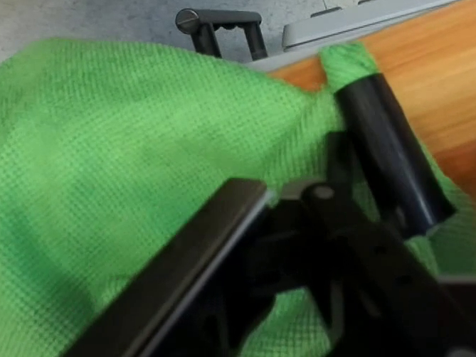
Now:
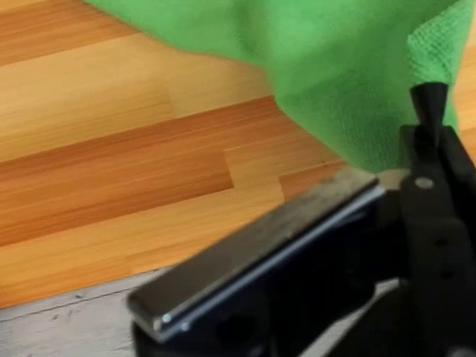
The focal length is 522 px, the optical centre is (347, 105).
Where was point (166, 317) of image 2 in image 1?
on the gripper
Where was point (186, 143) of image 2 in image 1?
out of view
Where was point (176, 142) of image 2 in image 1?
out of view
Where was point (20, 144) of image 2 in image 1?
out of view
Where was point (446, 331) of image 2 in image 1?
on the gripper
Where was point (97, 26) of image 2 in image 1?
hidden
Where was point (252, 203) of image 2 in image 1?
out of view
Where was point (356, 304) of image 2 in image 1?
on the gripper
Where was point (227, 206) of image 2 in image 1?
out of view
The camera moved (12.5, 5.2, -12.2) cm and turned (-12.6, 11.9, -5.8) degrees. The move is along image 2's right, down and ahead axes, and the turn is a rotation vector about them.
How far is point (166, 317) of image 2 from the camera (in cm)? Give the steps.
Same point in image 1: it moves with the camera, so can't triangulate
Estimated depth ≈ 8.3 cm
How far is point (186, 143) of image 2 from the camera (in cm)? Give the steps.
Same point in image 1: out of view, so can't triangulate
Estimated depth ≈ 35.3 cm
